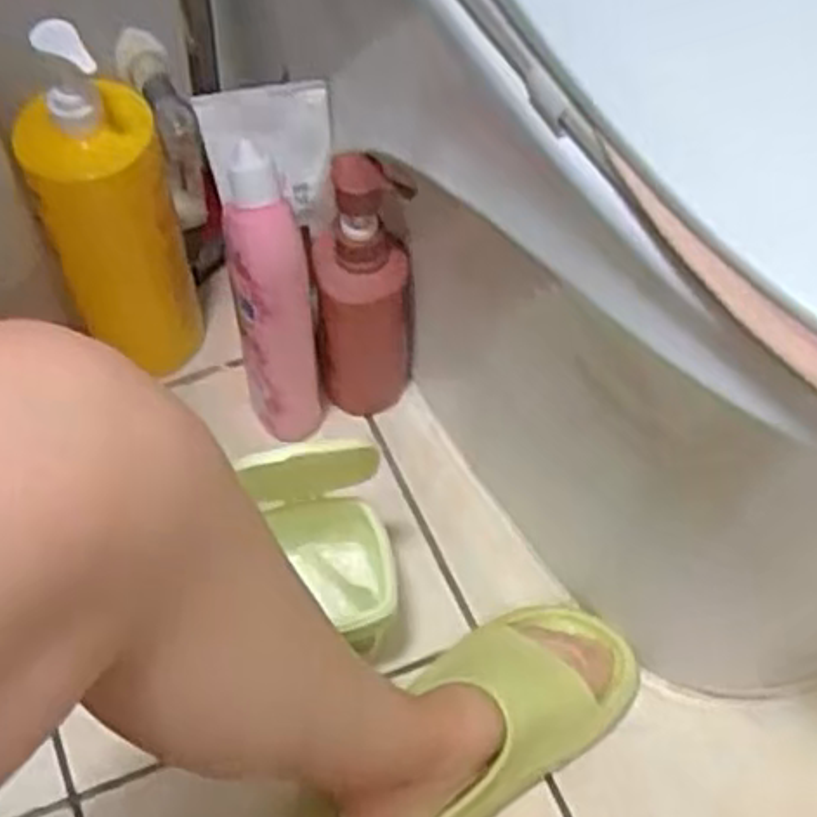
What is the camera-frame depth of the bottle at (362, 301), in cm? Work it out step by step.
Edge pixels: (362, 151), (362, 418)
Real size across the line of sight ≈ 19.7 cm
Apparent size = 418 - 151 = 267 px
Focal length ≈ 1090 px
Distance = focal length × real size / apparent size = 1090 × 19.7 / 267 = 80.4 cm
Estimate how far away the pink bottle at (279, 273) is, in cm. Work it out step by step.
Edge pixels: (248, 141), (298, 441)
Real size across the line of sight ≈ 21.4 cm
Apparent size = √((298 - 248)² + (441 - 141)²) = 304 px
Distance = focal length × real size / apparent size = 1090 × 21.4 / 304 = 76.7 cm
